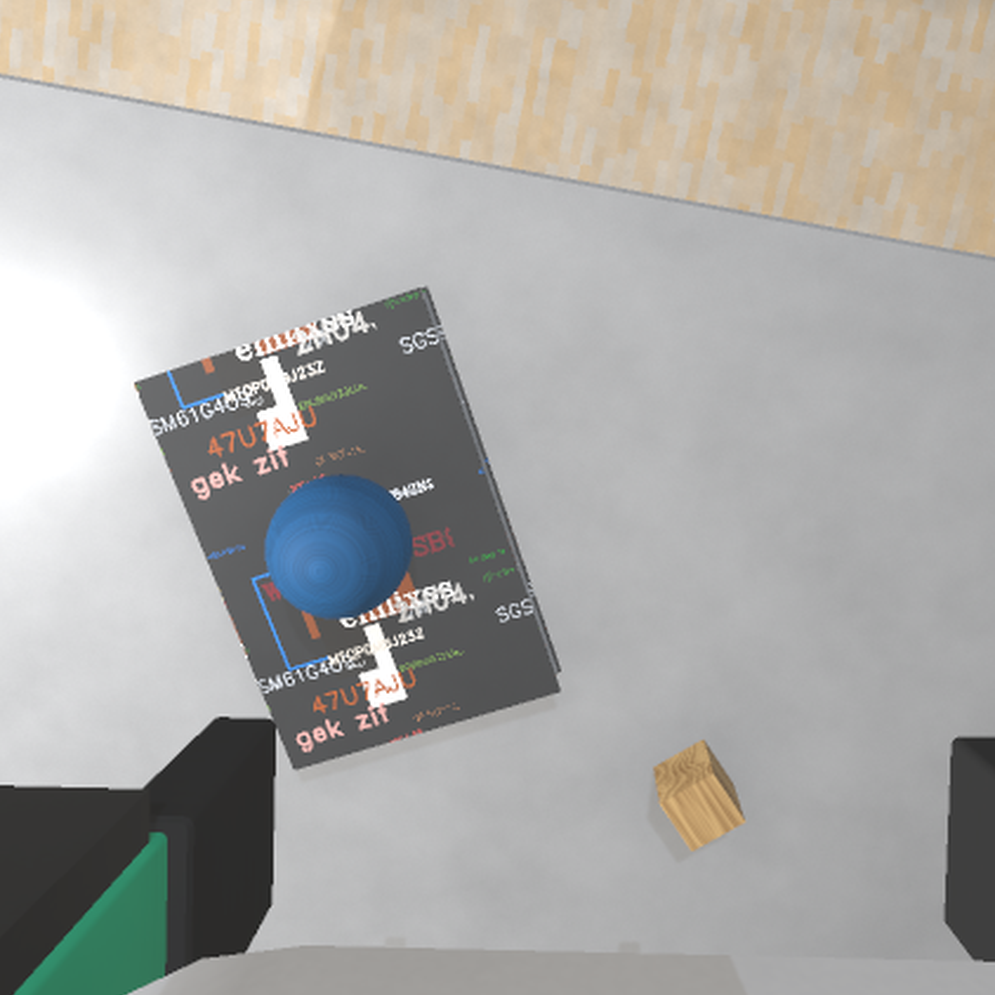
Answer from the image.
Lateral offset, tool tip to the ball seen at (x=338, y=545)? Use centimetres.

left by 8.6 centimetres

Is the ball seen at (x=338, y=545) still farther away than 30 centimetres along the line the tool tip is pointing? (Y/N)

N

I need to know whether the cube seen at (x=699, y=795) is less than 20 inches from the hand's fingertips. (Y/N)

Y

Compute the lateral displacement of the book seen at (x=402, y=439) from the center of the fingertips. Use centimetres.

left by 7.1 centimetres

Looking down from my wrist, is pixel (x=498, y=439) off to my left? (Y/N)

Y

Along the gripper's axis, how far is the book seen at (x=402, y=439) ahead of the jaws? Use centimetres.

approx. 24.5 centimetres

